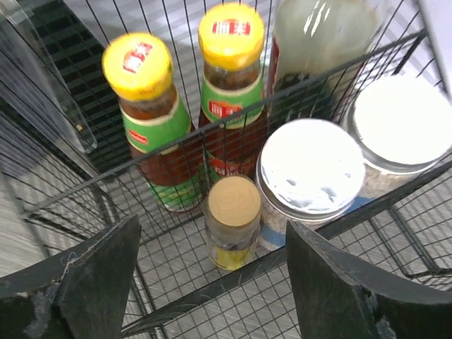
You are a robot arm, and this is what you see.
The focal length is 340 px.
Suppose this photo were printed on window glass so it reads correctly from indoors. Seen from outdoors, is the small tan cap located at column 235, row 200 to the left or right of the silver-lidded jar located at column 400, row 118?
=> right
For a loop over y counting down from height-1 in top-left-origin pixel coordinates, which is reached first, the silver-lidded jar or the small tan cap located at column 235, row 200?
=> the small tan cap
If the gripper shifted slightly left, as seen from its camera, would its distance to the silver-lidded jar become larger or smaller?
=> larger
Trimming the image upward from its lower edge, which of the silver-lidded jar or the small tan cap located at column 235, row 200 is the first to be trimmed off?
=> the small tan cap
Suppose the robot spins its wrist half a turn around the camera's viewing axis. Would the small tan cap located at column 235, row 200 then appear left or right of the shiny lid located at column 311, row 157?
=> right
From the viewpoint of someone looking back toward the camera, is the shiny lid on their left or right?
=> left
